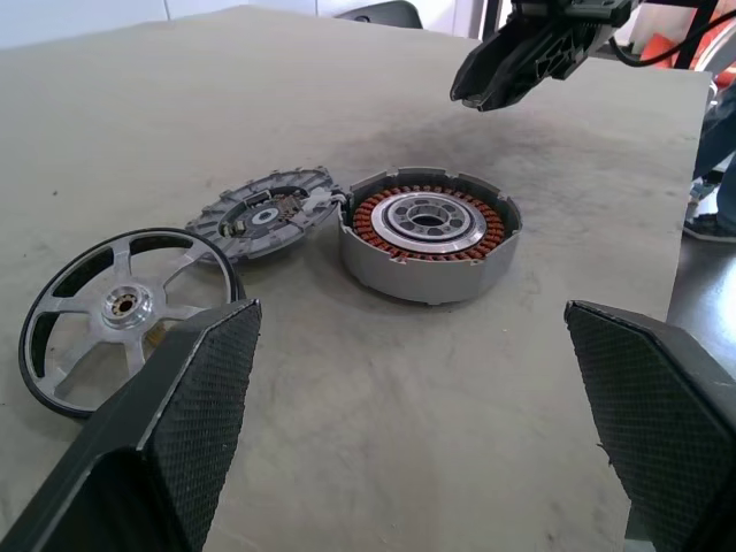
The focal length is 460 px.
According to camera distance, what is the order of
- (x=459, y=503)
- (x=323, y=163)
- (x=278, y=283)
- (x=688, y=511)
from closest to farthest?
(x=688, y=511), (x=459, y=503), (x=278, y=283), (x=323, y=163)

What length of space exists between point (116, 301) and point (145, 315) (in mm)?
14

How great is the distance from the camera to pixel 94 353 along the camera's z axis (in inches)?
7.53

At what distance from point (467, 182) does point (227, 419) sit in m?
0.212

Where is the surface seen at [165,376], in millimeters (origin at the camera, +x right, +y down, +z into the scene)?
(-31, 14, 66)

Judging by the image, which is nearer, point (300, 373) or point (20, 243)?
point (300, 373)

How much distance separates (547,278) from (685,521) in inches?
7.20

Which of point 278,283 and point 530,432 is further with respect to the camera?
point 278,283

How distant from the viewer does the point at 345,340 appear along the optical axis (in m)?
0.204

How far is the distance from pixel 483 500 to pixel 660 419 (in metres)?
0.094

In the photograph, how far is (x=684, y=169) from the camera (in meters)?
0.344

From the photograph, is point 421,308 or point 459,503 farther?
point 421,308

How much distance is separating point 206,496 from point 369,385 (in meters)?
0.116

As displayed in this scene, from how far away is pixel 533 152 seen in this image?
1.172 ft

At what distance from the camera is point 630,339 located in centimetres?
8.0

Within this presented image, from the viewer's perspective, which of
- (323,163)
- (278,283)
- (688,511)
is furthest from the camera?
(323,163)

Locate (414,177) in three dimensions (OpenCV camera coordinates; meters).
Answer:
(0.024, -0.061, 0.269)

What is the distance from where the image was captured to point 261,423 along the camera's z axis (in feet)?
0.566

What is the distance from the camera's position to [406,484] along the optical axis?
15.4 centimetres

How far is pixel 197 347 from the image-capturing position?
72 mm

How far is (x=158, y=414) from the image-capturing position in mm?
60

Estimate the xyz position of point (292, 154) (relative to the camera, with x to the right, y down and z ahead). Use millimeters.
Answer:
(-64, -101, 362)

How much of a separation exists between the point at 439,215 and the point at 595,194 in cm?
13.2
